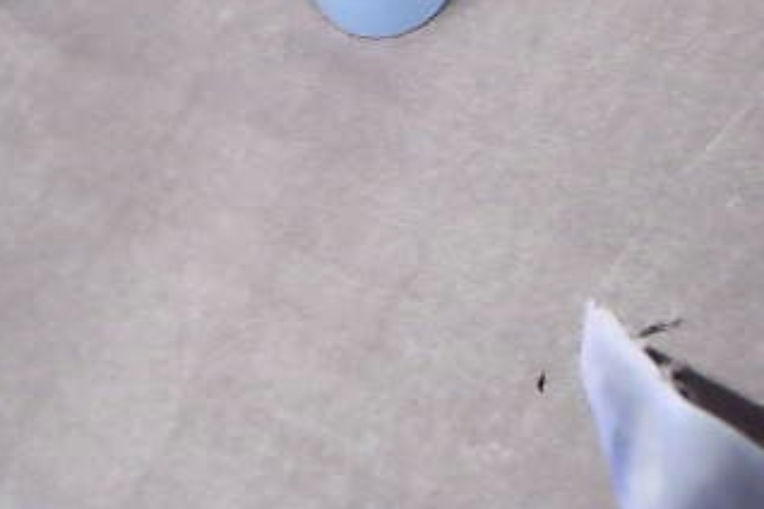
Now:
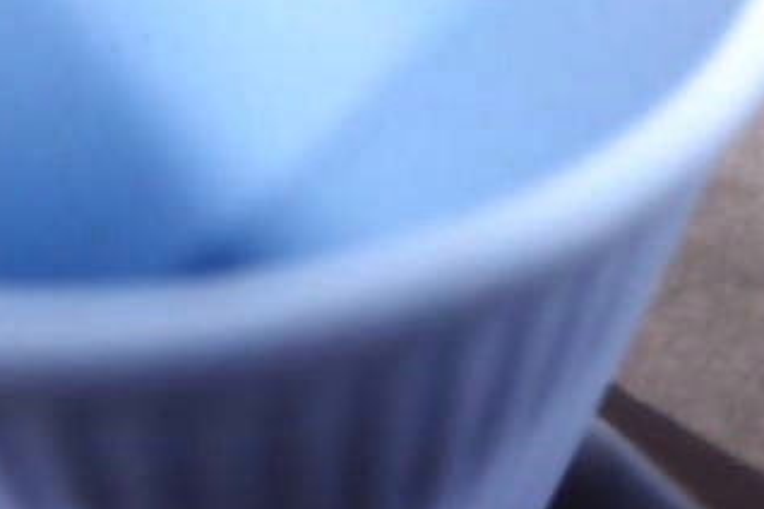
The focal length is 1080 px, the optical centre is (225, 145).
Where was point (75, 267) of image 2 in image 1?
out of view
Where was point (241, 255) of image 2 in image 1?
out of view
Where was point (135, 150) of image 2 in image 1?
out of view
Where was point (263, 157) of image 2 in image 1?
out of view
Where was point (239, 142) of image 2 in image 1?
out of view
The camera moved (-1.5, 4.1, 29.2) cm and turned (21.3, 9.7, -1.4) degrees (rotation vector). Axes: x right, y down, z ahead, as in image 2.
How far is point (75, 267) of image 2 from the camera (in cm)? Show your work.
In image 1: out of view, so can't triangulate
Depth ≈ 13.1 cm
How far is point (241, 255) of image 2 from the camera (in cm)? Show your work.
In image 1: out of view, so can't triangulate
Depth ≈ 13.5 cm
